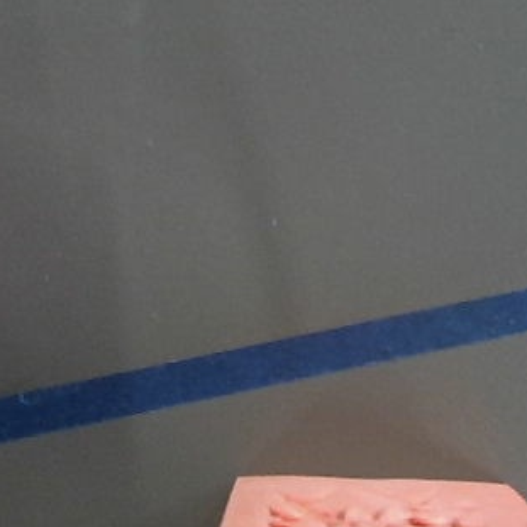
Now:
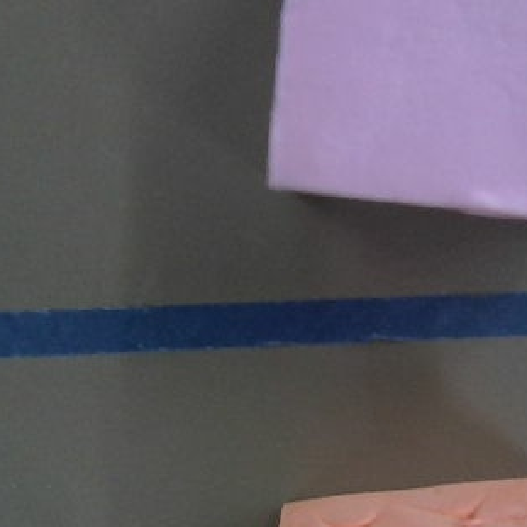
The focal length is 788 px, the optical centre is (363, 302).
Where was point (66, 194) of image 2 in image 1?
out of view
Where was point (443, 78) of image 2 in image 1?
out of view
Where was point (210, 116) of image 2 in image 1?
out of view
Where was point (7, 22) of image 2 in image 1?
out of view
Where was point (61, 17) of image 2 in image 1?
out of view
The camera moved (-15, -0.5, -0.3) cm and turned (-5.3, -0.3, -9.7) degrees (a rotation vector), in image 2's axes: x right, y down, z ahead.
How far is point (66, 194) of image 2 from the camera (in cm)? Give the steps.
In image 1: out of view, so can't triangulate
Estimated depth ≈ 16.0 cm
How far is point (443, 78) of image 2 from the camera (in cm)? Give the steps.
In image 1: out of view, so can't triangulate
Estimated depth ≈ 10.5 cm
